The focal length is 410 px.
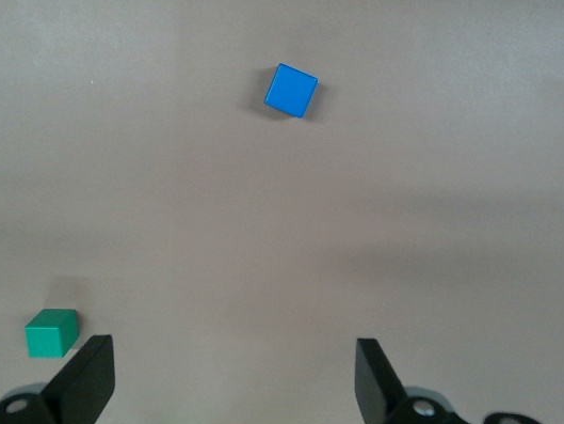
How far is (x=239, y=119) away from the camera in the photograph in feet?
1.76

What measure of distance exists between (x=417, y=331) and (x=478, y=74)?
1.231ft

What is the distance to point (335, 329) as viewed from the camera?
629mm

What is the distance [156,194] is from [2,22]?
284 millimetres

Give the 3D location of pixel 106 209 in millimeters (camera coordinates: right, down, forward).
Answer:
(-244, -3, 562)

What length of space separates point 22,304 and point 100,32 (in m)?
0.41

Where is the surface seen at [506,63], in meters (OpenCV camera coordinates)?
(0.289, -0.191, 0.531)

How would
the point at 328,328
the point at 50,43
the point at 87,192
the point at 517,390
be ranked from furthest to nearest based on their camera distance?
the point at 517,390 > the point at 328,328 > the point at 87,192 > the point at 50,43

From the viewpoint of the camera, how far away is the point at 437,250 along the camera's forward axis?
0.60 m

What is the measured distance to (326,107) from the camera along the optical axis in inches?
21.13

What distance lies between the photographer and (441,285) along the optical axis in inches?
24.21

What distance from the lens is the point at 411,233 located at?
0.59m

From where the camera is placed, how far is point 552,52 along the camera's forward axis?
20.84 inches

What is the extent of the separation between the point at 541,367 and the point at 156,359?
1.957ft

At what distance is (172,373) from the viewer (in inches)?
25.16

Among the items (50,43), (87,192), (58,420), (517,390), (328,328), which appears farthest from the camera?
(517,390)

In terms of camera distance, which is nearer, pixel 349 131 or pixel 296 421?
pixel 349 131

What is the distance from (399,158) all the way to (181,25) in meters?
0.33

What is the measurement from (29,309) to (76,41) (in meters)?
0.39

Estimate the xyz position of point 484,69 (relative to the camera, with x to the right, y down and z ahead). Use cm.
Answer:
(26.0, -18.3, 53.2)

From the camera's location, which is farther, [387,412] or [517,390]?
[517,390]

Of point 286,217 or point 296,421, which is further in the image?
point 296,421

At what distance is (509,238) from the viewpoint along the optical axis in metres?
0.60
